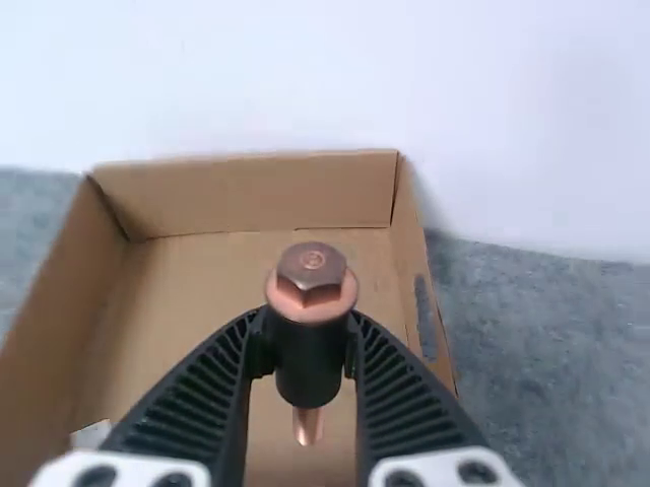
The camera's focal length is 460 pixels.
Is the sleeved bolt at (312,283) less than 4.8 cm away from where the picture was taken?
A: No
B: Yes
A

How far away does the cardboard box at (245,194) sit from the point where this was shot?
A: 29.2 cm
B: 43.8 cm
A

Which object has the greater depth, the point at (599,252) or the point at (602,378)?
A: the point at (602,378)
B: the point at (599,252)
B

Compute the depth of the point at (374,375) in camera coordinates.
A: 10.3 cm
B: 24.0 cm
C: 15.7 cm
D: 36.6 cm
A

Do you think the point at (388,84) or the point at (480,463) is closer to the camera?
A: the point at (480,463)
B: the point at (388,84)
A

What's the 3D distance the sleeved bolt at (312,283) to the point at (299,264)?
0.7 cm.

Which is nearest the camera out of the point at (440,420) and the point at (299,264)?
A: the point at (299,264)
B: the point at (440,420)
B

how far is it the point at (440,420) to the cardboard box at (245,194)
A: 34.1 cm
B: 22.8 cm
B

